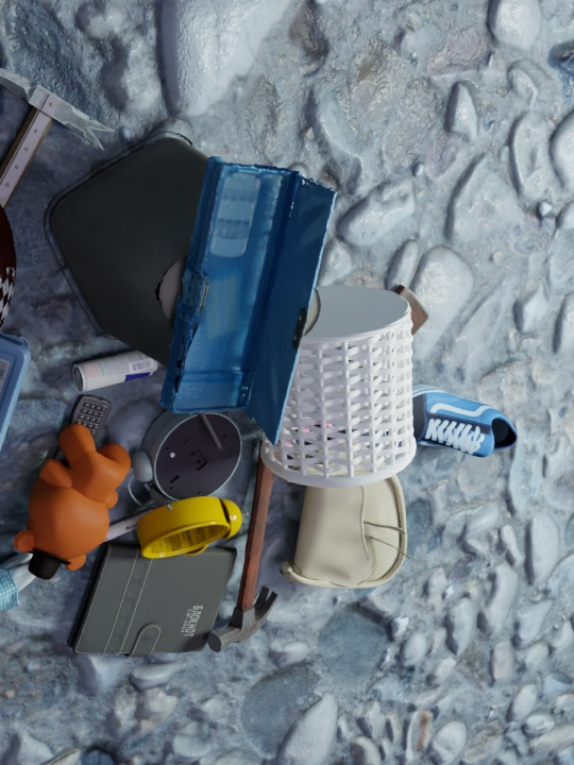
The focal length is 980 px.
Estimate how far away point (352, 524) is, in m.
1.271
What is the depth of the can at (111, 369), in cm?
111.3
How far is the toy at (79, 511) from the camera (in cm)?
111.1
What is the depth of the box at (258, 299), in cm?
84.3
